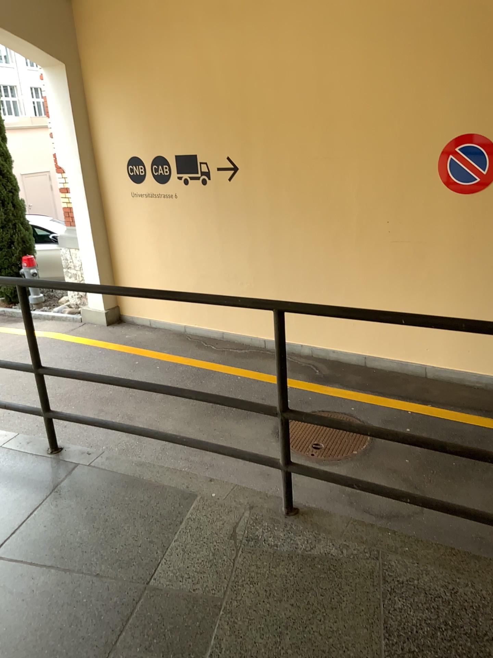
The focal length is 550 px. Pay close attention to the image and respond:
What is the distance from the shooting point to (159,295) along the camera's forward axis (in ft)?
7.40

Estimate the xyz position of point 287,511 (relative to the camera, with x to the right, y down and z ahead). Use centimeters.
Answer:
(18, 80, 230)

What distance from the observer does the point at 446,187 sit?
15.8 feet

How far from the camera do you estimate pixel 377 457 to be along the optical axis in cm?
412

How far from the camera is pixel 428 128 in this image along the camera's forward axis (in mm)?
4871

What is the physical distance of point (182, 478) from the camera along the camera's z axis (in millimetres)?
2605

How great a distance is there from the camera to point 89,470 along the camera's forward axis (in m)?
2.69

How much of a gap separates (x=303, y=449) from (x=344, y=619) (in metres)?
2.57

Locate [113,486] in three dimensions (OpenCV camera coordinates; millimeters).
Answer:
(-617, 764, 2547)

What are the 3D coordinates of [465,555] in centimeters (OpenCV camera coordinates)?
(82, 87, 204)

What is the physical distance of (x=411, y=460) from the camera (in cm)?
400

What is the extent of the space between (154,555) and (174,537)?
12 cm

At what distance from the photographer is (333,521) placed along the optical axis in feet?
7.32

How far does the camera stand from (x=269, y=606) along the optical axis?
6.10ft

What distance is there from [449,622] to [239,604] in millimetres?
690

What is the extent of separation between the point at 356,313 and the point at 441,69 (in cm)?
353

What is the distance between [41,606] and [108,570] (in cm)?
25
